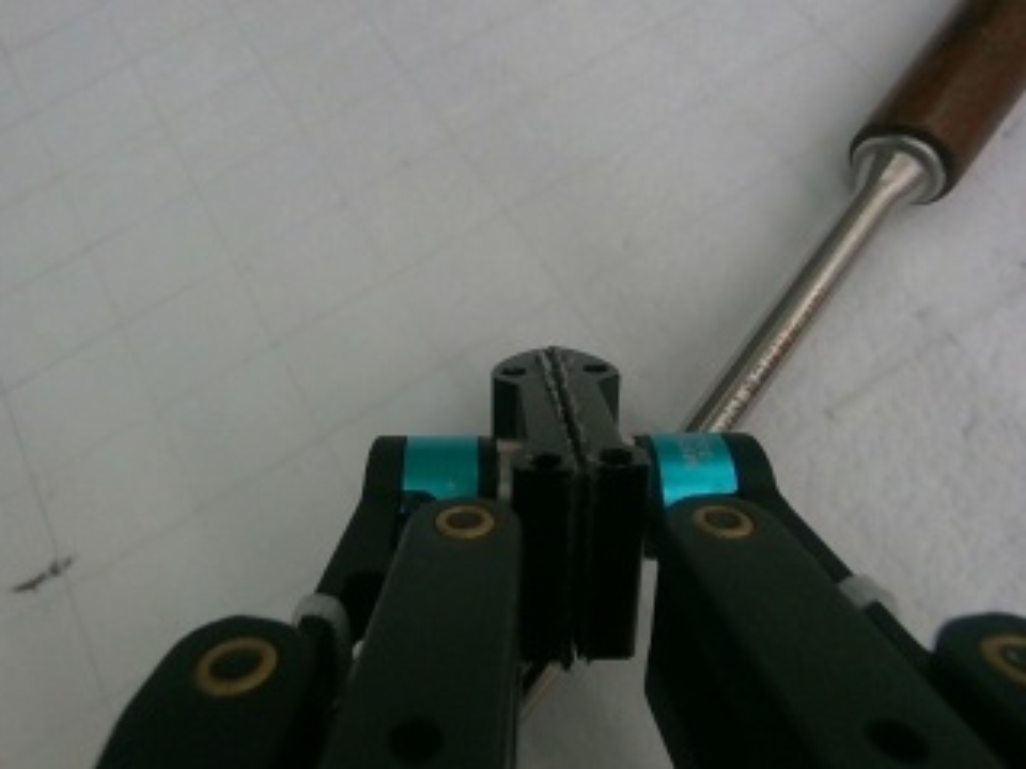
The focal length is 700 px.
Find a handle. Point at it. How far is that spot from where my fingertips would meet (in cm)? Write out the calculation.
Where the fingertips would meet: pixel (531, 424), depth ~ 11.2 cm
Handle: pixel (947, 104), depth ~ 11.3 cm
Forward = object depth - fingertip depth = 11.3 - 11.2 = 0.1 cm
Right of the fingertips ~ 6.8 cm
Down from the fingertips ~ -5.2 cm
Distance = sqrt(forward**2 + right**2 + down**2) = sqrt(0.1**2 + 6.8**2 + (-5.2)**2) = 8.6 cm
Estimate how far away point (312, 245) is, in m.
0.13
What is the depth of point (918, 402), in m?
0.11
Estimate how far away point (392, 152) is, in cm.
13.5
